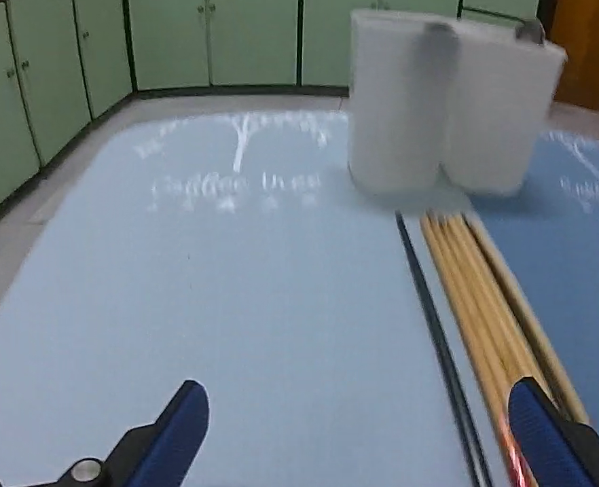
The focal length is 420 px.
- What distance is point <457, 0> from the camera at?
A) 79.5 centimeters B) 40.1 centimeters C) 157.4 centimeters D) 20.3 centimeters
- C
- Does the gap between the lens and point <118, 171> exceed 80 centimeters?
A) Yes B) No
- B
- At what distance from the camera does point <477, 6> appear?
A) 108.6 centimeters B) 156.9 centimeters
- B
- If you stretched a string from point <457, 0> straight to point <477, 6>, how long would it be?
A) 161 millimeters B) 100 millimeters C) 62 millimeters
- B
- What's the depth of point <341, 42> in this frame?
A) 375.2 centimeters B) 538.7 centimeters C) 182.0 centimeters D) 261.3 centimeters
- C
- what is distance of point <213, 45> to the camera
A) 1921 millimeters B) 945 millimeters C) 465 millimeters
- A
